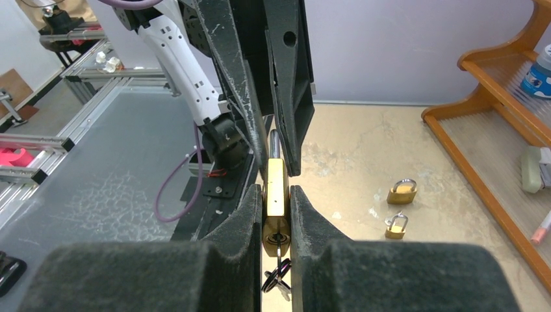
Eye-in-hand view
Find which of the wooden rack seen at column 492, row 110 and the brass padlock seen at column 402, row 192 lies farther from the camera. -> the wooden rack
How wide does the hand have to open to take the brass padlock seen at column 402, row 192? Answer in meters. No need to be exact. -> 0.05 m
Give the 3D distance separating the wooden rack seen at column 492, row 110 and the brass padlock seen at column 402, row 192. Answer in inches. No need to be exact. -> 15 in
